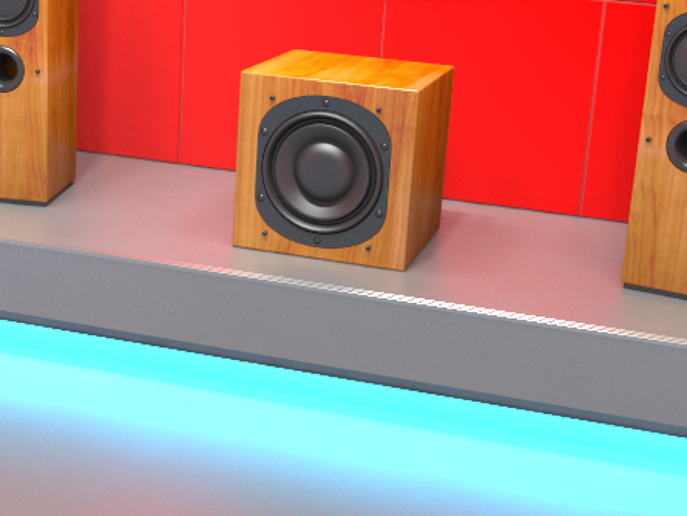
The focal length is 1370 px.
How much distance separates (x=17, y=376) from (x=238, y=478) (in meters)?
0.60

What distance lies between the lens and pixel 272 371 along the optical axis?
9.24 ft

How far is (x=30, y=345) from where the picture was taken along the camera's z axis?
286 centimetres

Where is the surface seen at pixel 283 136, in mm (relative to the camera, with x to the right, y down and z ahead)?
(-119, -239, 2694)

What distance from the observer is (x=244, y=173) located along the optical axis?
273 centimetres

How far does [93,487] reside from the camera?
89.3 inches

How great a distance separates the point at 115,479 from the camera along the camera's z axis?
2.30 m

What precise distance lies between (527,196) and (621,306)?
26.8 inches

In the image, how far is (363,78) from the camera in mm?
2688

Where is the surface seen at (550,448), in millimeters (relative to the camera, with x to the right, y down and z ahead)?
(381, 351, 2553)

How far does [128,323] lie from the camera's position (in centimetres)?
269

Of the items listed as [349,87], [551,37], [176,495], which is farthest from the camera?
[551,37]

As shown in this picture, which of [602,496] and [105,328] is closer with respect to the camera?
[602,496]

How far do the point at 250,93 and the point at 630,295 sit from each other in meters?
0.83

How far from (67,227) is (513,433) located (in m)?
1.00

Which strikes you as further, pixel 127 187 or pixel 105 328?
pixel 127 187

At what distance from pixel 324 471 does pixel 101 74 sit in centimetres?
145

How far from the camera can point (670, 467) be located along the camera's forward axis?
251 cm

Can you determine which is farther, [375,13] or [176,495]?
[375,13]

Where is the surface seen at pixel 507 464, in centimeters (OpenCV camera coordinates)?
(29, 37, 248)

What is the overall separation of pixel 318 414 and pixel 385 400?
0.16m

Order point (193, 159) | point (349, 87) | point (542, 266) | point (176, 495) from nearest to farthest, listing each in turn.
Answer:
point (176, 495), point (349, 87), point (542, 266), point (193, 159)

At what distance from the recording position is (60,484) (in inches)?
89.3
